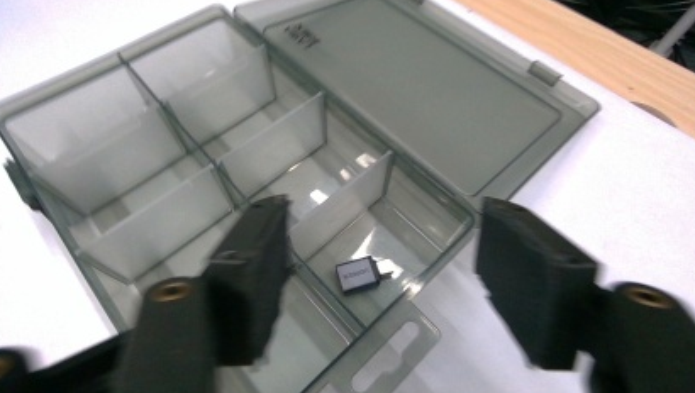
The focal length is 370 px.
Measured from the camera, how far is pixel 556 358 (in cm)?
7.2

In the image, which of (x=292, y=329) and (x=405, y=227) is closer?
(x=292, y=329)

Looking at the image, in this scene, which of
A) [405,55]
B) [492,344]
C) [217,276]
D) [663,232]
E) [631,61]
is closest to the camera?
[217,276]

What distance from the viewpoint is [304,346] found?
0.164m

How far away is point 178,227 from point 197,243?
1.7cm

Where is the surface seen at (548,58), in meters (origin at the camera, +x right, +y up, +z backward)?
(0.144, 0.099, -0.262)

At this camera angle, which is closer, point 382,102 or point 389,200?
point 389,200

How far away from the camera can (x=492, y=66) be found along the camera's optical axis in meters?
0.248

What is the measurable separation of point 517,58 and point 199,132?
213mm

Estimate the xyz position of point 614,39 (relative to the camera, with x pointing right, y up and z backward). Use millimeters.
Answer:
(219, 129, -300)

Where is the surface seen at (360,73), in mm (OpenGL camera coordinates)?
(8, 81, -242)

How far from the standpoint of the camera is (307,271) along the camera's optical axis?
6.91 inches

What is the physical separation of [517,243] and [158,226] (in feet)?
0.478

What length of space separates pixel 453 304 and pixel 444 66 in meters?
0.157

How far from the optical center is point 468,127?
22.3 cm

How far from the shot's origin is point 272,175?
202 millimetres

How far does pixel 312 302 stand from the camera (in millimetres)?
173

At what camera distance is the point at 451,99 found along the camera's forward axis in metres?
0.234

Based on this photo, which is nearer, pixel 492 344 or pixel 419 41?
pixel 492 344

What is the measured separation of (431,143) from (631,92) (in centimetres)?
17.2

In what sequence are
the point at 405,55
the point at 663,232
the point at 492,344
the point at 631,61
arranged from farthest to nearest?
1. the point at 631,61
2. the point at 405,55
3. the point at 663,232
4. the point at 492,344

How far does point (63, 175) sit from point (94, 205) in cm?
2.8

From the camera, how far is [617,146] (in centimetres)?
22.1
